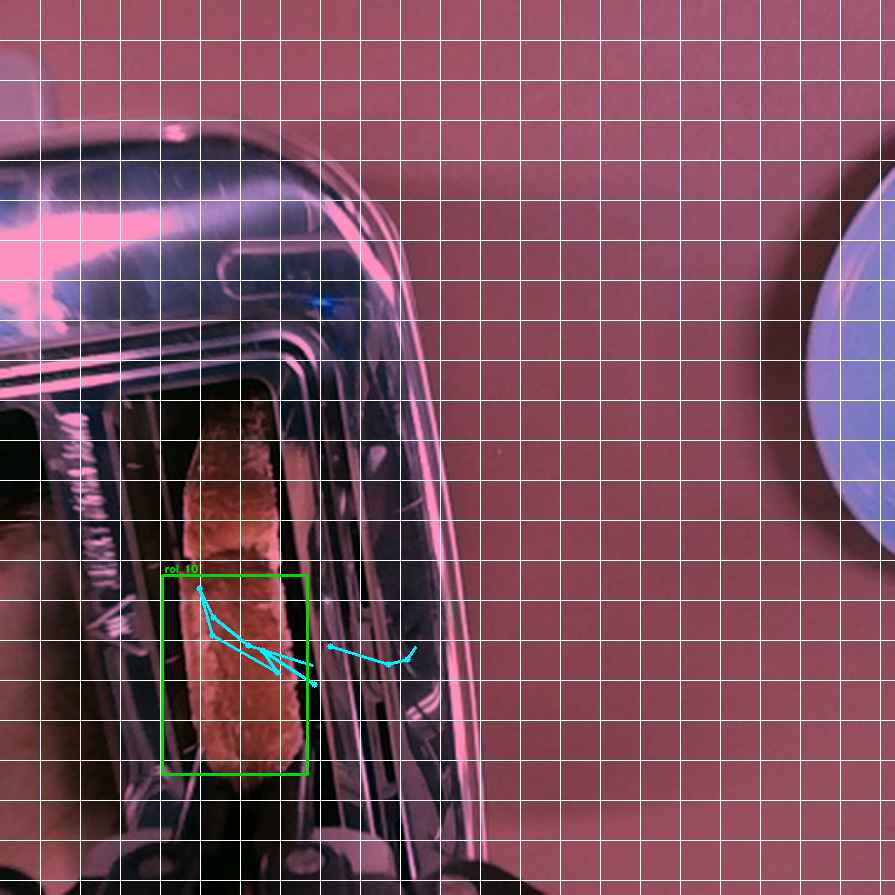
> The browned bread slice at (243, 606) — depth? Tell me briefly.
Its depth is about 15.4 cm.
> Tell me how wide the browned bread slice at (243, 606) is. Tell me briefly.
1.8 cm
